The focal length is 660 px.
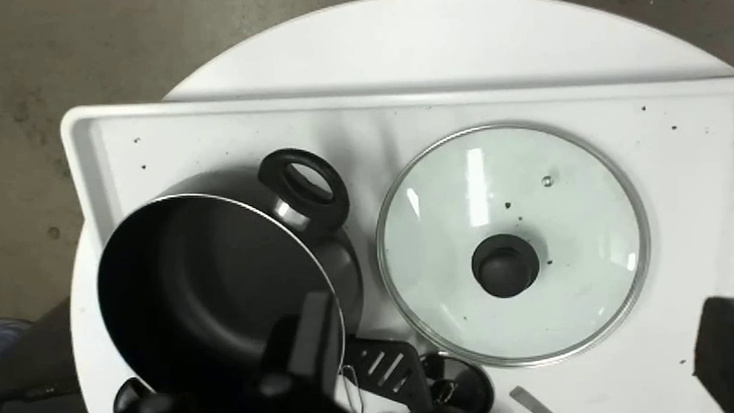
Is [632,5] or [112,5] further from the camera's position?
[112,5]

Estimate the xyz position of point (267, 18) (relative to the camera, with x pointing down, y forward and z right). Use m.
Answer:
(-0.363, 1.309, -0.191)

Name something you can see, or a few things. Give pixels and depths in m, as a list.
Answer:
- lid [511, 251]: 0.568 m
- pot [219, 278]: 0.723 m

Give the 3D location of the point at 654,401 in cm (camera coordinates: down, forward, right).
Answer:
(19.5, 63.9, 28.7)

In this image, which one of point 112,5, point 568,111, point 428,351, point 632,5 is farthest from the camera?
point 112,5

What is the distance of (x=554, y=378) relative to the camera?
65.7 centimetres

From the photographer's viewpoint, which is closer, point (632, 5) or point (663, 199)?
point (663, 199)

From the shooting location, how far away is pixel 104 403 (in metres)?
0.832

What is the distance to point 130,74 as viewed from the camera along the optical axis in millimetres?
1426

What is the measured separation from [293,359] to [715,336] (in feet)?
0.323

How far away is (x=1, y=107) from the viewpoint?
5.042 ft

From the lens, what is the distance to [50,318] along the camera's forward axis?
149.6cm

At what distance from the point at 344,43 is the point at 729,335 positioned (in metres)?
0.488

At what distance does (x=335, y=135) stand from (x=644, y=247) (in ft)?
0.985

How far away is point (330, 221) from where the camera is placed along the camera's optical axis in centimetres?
54.1

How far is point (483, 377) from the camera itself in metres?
0.672

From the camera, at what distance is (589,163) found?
0.570m

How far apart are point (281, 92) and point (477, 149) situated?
0.188m
